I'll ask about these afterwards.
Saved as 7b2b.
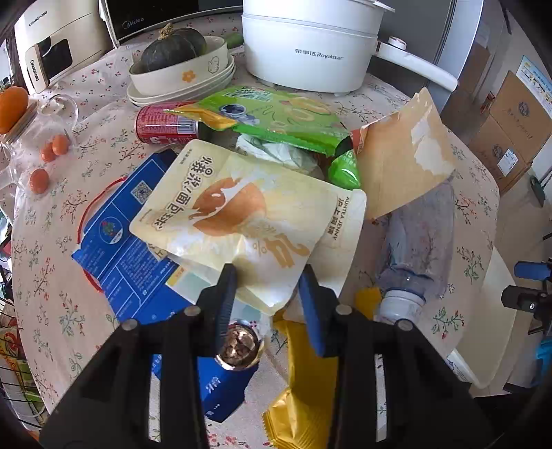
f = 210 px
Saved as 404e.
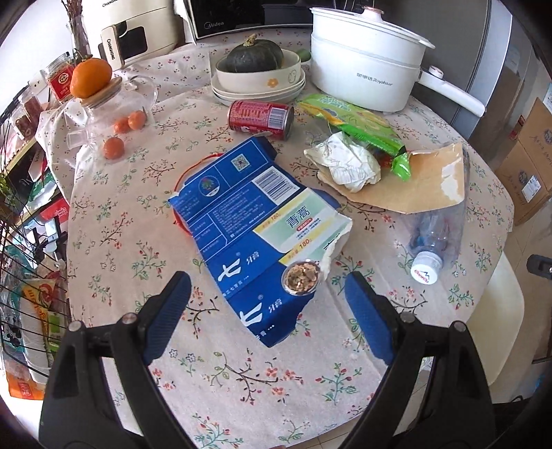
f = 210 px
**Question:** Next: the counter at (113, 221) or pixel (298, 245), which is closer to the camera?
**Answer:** That's pixel (298, 245).

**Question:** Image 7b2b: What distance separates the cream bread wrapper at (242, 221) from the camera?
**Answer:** Roughly 5.1 in from the viewpoint.

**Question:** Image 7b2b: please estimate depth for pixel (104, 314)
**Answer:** Depth: 5.2 in.

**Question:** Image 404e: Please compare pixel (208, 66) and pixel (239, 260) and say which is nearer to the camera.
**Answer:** Pixel (239, 260).

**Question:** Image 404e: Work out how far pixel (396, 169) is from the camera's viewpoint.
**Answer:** 8.0 in, roughly.

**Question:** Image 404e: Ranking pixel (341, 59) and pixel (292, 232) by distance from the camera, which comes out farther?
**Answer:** pixel (341, 59)

